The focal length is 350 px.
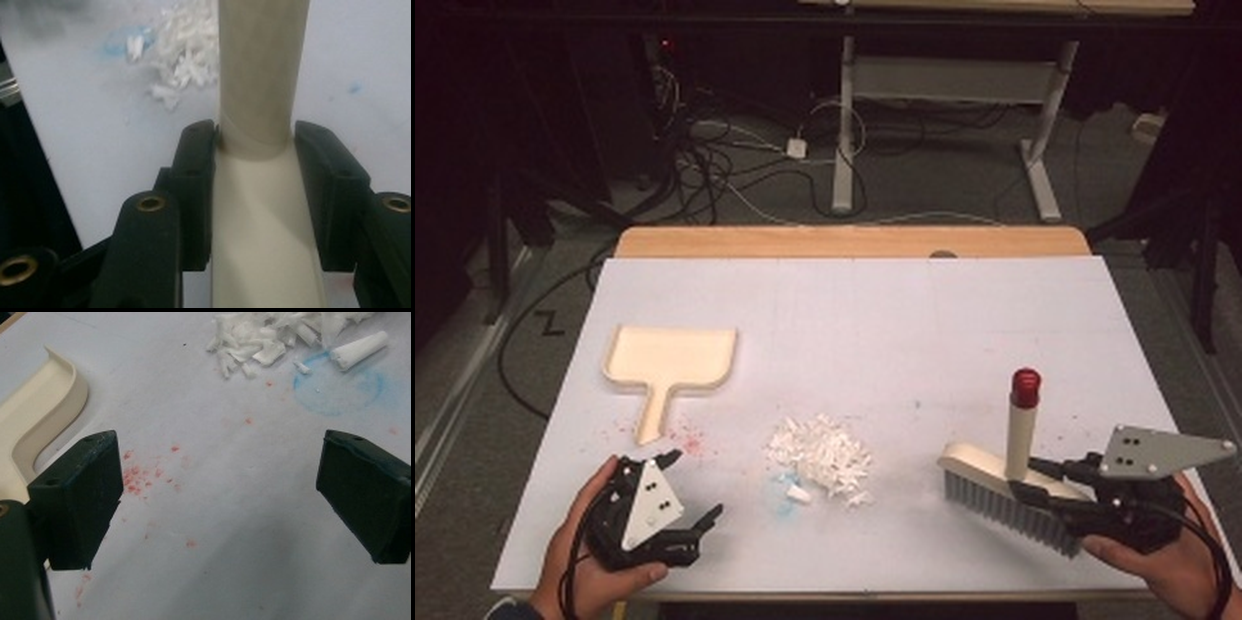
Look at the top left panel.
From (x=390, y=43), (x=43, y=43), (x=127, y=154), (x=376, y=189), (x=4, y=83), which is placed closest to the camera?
(x=376, y=189)

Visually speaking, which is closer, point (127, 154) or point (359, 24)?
point (127, 154)

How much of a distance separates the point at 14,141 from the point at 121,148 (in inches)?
6.75

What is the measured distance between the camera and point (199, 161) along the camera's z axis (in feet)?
0.28

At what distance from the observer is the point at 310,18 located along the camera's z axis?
0.33m

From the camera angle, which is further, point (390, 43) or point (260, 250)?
point (390, 43)

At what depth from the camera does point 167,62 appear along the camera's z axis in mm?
302

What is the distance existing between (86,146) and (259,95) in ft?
0.66

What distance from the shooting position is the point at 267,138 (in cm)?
9.4

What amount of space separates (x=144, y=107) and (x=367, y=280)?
9.06 inches

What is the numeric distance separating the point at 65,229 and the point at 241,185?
253mm

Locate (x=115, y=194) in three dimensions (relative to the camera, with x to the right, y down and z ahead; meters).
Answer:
(-0.059, 0.027, 0.234)

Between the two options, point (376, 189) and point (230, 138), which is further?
point (376, 189)

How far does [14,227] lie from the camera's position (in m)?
0.29

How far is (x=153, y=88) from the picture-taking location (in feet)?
0.94

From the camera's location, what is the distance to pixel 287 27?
74 mm

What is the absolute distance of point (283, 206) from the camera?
8.6cm

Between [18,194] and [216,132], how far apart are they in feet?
0.90

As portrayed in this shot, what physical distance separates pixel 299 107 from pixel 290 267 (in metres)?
0.20

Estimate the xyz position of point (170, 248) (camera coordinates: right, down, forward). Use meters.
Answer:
(-0.006, 0.016, 0.061)

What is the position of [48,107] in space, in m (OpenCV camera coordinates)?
(-0.127, -0.038, 0.287)

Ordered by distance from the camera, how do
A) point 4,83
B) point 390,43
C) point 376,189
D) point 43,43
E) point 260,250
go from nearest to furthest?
1. point 260,250
2. point 376,189
3. point 390,43
4. point 43,43
5. point 4,83

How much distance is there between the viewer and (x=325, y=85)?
27.4 cm
